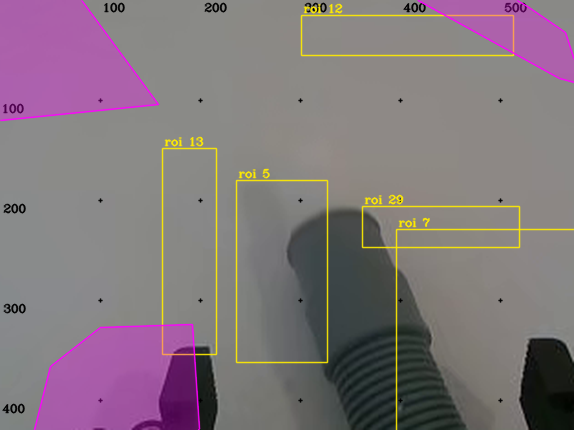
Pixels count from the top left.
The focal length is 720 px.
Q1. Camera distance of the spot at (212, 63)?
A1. 10.7 inches.

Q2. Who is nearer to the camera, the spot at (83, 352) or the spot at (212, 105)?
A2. The spot at (83, 352).

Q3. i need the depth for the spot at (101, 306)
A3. 8.6 inches.

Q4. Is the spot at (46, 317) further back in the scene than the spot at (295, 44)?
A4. No.

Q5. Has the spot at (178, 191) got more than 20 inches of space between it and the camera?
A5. No.

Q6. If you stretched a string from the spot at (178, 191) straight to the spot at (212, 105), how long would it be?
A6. 1.5 inches.

